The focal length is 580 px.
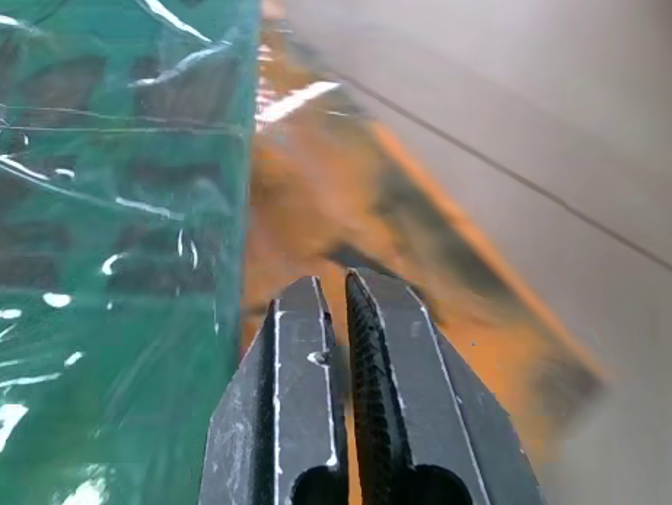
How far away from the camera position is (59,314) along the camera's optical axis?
0.343 ft

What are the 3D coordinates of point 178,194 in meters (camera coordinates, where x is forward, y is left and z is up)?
(0.116, 0.033, 0.012)

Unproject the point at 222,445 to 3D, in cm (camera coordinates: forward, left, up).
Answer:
(6.4, 1.3, -2.2)

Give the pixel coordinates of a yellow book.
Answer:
(403, 245)

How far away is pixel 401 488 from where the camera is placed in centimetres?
6.4

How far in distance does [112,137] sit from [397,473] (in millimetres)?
90

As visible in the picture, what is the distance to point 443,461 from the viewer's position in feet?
0.204

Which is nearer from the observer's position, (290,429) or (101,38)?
(290,429)

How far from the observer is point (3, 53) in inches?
4.71

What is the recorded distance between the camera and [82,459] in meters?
0.095

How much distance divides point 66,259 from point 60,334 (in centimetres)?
1.5

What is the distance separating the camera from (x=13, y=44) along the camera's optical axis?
12.0cm

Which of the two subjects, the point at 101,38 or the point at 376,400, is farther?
the point at 101,38

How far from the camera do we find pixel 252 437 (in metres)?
0.065

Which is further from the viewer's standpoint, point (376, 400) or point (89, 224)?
point (89, 224)

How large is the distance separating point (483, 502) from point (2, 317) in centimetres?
8.9

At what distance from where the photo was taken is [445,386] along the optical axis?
0.232ft
